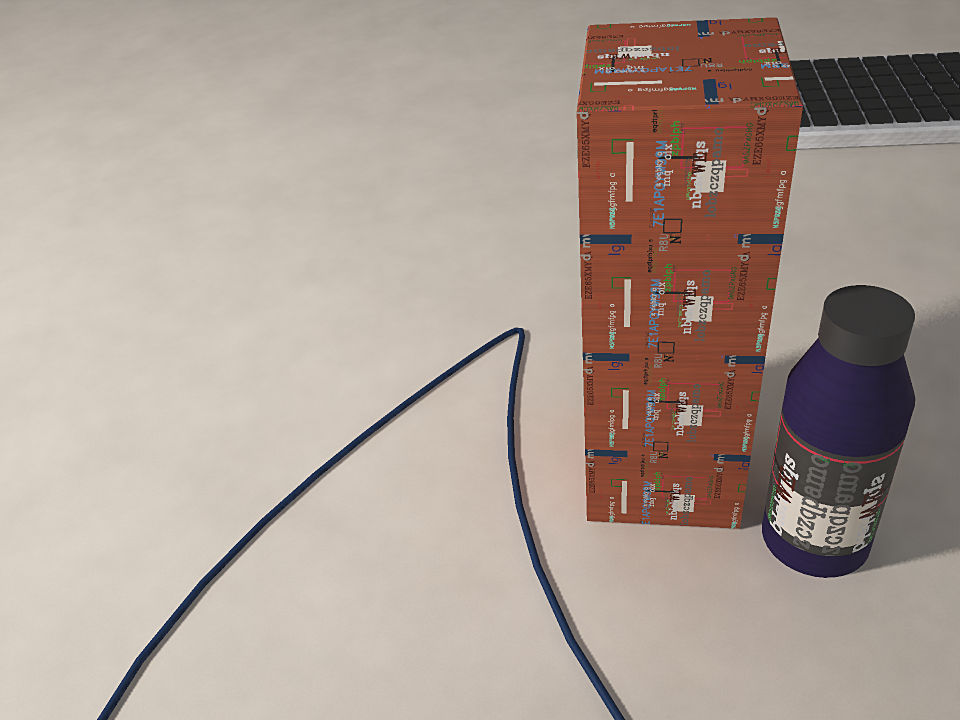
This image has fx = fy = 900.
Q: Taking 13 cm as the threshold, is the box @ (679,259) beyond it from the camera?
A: yes
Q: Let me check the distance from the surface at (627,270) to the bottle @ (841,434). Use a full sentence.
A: The Euclidean distance from the surface at (627,270) to the bottle @ (841,434) measures 9.9 cm.
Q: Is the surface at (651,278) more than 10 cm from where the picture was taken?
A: yes
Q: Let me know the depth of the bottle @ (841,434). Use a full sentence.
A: The bottle @ (841,434) lies at roughly 32.6 cm from the camera.
